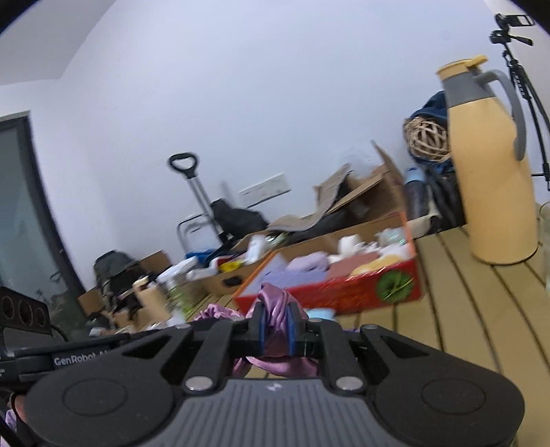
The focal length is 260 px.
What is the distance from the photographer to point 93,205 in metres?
1.690

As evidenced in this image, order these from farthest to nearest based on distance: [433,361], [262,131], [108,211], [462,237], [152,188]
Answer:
[108,211]
[152,188]
[262,131]
[462,237]
[433,361]

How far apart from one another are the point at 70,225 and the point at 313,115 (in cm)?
187.1

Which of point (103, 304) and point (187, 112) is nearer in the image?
point (187, 112)

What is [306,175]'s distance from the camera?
1.130 metres

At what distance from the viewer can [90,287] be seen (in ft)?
5.207

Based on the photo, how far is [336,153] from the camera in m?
1.043

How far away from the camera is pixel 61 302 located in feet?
4.760

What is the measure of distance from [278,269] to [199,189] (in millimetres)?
679

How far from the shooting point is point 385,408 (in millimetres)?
47

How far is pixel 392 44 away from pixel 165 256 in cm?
177.5

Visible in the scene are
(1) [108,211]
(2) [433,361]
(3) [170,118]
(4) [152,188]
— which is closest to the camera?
(2) [433,361]

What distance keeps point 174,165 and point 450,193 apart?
996 millimetres

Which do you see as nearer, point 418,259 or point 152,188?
point 418,259

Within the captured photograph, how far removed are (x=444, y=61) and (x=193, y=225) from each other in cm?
157.3

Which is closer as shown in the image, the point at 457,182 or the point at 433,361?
the point at 433,361

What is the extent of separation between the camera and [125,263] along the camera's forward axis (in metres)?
1.560

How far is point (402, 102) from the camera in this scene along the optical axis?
0.846 m

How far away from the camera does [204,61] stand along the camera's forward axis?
104.1 centimetres

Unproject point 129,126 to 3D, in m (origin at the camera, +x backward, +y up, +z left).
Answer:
(-1.331, 0.795, 0.955)

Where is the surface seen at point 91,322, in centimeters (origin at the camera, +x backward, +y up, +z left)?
(-135.2, -50.5, 125.4)

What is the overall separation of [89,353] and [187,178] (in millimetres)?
1050

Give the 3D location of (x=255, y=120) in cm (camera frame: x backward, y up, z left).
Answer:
(-110.0, 60.4, 9.6)
